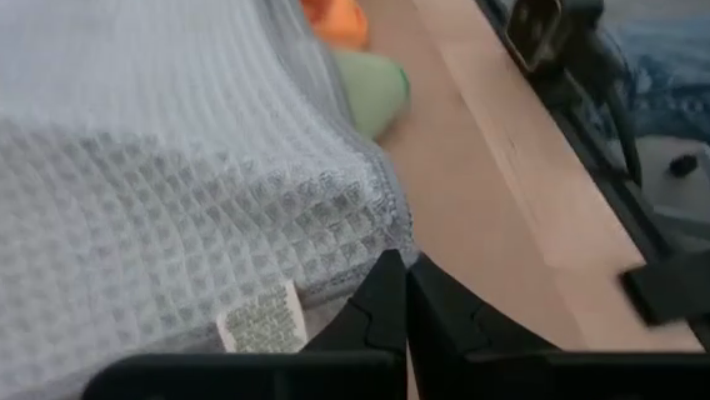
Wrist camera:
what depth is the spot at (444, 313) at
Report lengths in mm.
70 millimetres.
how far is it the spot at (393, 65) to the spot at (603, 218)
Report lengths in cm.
13.6 centimetres.
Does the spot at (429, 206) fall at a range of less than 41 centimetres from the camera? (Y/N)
Y.
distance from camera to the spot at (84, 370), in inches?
5.3 inches.
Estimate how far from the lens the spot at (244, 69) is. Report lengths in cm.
19.0 centimetres.
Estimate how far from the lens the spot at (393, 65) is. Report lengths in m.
0.228 metres.
